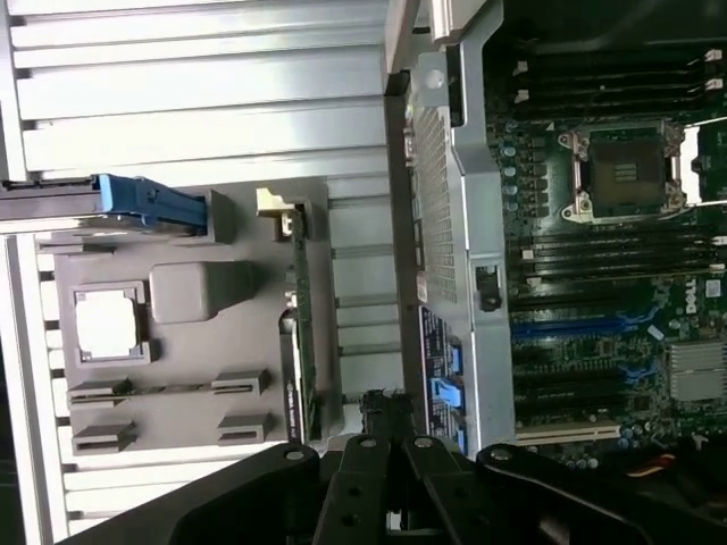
Q1. Along the viewing direction, how far away is the surface at [163, 395]?
A1. 33.3 cm

Q2. Quick one: depth of the holder seen at [182, 375]? Answer unknown if you can't see it.
A2. 35.5 cm

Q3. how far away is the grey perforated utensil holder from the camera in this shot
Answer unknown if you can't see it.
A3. unknown

Q4. Give me the depth of the surface at [552, 130].
A4. 33.7 cm

Q5. Give the pixel coordinates of a processor chip. Answer unknown if you can't see it.
A5. [108, 323]

Q6. what is distance between the gpu seen at [299, 341] and the surface at [310, 23]
Answer unknown if you can't see it.
A6. 24.8 cm

